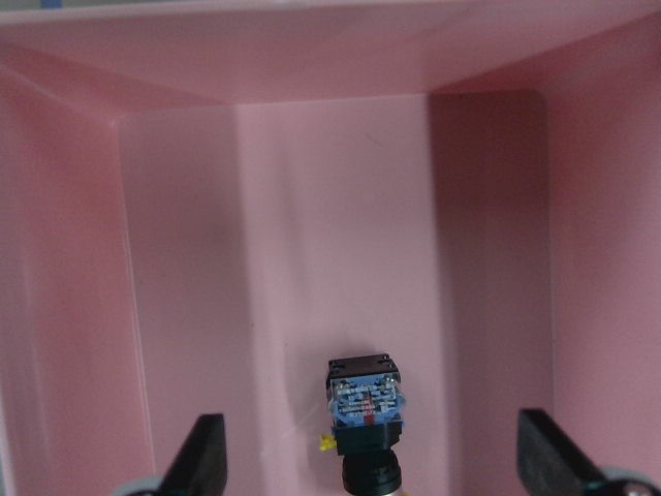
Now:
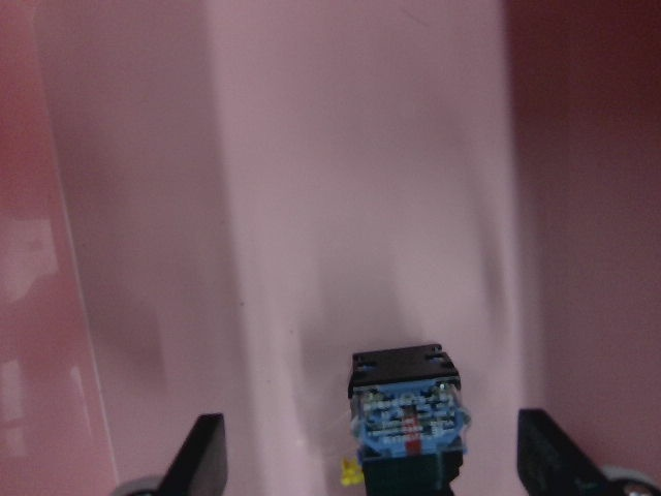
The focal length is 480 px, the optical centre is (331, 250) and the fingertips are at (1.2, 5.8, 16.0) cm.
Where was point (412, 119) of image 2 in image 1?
[371, 204]
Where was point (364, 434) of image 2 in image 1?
[337, 411]
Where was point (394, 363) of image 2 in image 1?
[356, 365]
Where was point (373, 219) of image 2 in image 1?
[343, 269]
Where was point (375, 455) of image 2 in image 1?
[344, 425]
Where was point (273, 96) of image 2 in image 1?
[279, 186]
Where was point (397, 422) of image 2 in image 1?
[358, 402]
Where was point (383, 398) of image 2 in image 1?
[349, 386]
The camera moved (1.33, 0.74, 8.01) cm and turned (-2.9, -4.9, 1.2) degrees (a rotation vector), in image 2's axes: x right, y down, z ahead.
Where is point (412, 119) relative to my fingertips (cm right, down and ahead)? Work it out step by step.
Match in image 1: (371, 204)
Lens distortion: small
With the camera's turn undone = (371, 204) rotated by (2.9, 4.9, -1.2) degrees = (412, 177)
Disparity in y = 177 − 119 = 58 px
Pixels from centre = 177 − 250 = -73 px
Depth = (focal length × move down − pixels from centre × move ahead) ÷ disparity = (480 × 0.74 − (-73) × 8.01) ÷ 58 = (355.2 − (-584.73)) ÷ 58 = 939.93 ÷ 58 = 16.2 cm
Right of the camera = (x − centre x) × depth ÷ focal length = (412 − 331) × 16.2 ÷ 480 = 2.7 cm
Down from the camera = (y − centre y) × depth ÷ focal length = (119 − 250) × 16.2 ÷ 480 = -4.4 cm
Offset = (right, down, depth) − fingertips = (2.7, -4.4, 16.2) − (1.2, 5.8, 16.0) = (1.5, -10.2, 0.2) cm
Between the fingers? no
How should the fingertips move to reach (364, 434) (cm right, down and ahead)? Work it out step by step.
Match in image 1: (337, 411)
Lens distortion: small
With the camera's turn undone = (337, 411) rotated by (2.9, 4.9, -1.2) degrees = (381, 385)
Disparity in y = 385 − 434 = -49 px
Pixels from centre = 385 − 250 = 135 px
Depth = (focal length × move down − pixels from centre × move ahead) ÷ disparity = (480 × 0.74 − 135 × 8.01) ÷ (-49) = (355.2 − 1081.35) ÷ (-49) = -726.15 ÷ (-49) = 14.8 cm
Right of the camera = (x − centre x) × depth ÷ focal length = (364 − 331) × 14.8 ÷ 480 = 1.0 cm
Down from the camera = (y − centre y) × depth ÷ focal length = (434 − 250) × 14.8 ÷ 480 = 5.7 cm
Offset = (right, down, depth) − fingertips = (1.0, 5.7, 14.8) − (1.2, 5.8, 16.0) = (-0.2, -0.1, -1.2) cm
Between the fingers? yes
